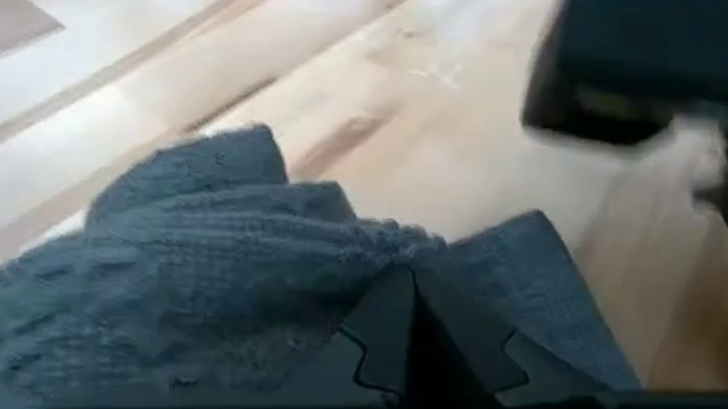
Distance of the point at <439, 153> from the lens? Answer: 162 millimeters
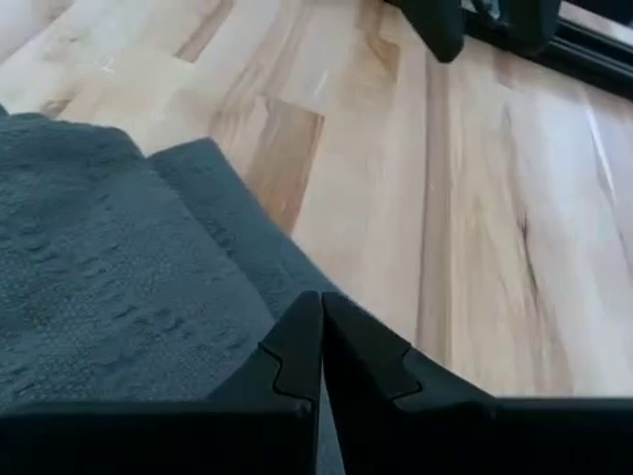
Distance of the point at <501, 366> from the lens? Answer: 210 millimeters
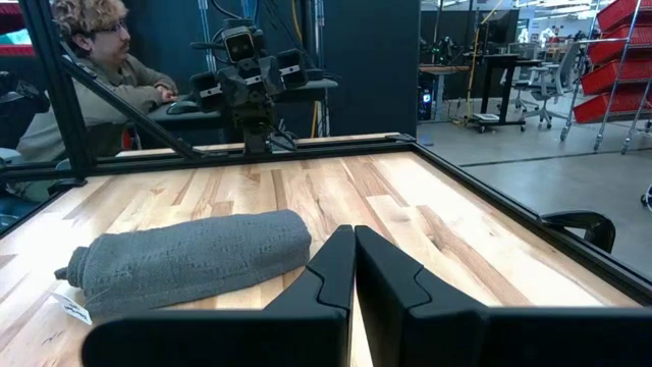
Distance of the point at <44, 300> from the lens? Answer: 338 millimeters
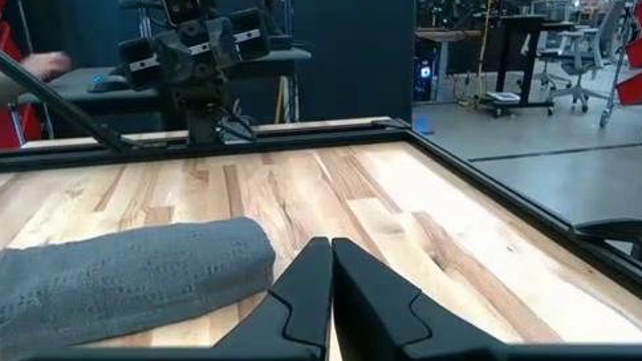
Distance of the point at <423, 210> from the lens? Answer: 536 millimeters
